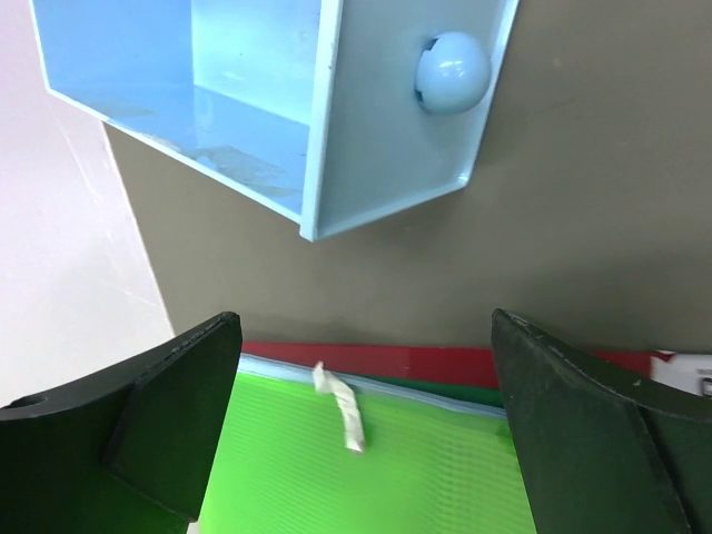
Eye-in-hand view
The point at (105, 235) vs the point at (196, 484): is the first one nearer the camera?
=> nope
Between the point at (251, 289) and the point at (23, 88), what's the distance?
=> about 21.4 centimeters
need distance the point at (196, 484) to the point at (206, 467)
=> about 0.7 centimeters
Check: the point at (612, 436) nearer than 3 centimeters to camera?
=> nope
How far is the point at (61, 375) from where the picture was taken?
=> about 27.6 centimeters
